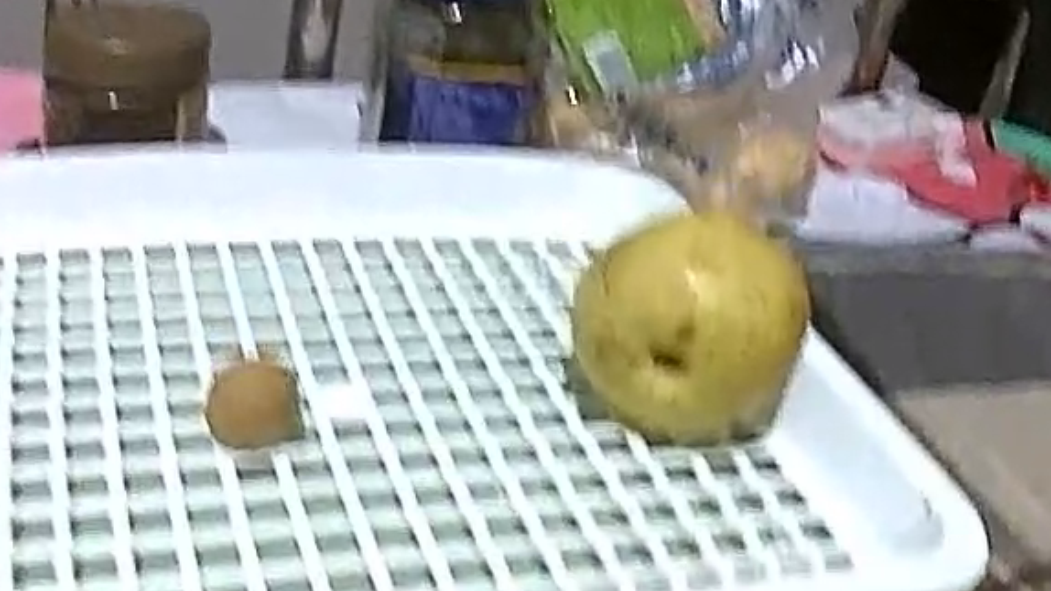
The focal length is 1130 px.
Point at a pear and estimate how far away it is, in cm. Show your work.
Pixel: (687, 315)
Edge pixels: (574, 327), (806, 327)
Apparent size = 806 − 574 = 232 px
Real size ≈ 6.8 cm
Depth = focal length × real size / apparent size = 1130 × 6.8 / 232 = 33.1 cm
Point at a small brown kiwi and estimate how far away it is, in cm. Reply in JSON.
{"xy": [249, 405], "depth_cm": 29.4}
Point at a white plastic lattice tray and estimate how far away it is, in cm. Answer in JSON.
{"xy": [17, 546], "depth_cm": 25.7}
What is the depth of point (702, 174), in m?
0.51
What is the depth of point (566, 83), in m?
0.49
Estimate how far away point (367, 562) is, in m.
0.28
